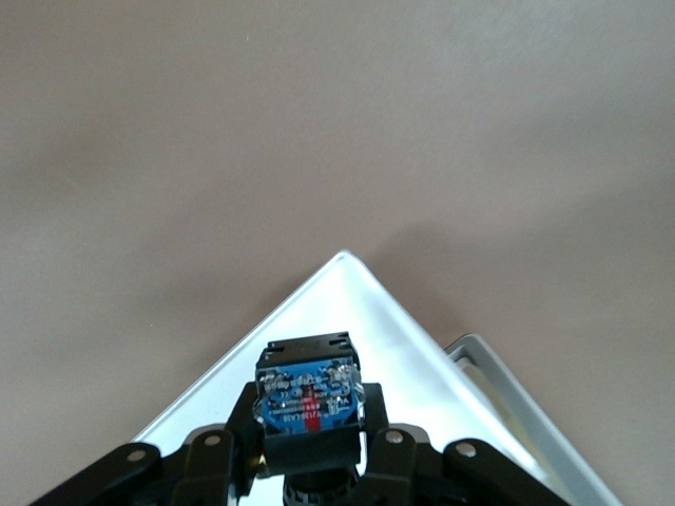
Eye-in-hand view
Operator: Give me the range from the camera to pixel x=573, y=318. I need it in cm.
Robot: It's 31.6 cm away.
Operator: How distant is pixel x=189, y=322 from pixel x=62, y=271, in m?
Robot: I get 0.109 m.
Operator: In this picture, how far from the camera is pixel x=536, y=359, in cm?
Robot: 32.4 cm.
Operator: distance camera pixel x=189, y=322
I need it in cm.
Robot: The camera is 33.0 cm from pixel x=189, y=322.
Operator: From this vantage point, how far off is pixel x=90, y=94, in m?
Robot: Its depth is about 0.296 m.
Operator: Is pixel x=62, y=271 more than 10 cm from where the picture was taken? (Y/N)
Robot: Y
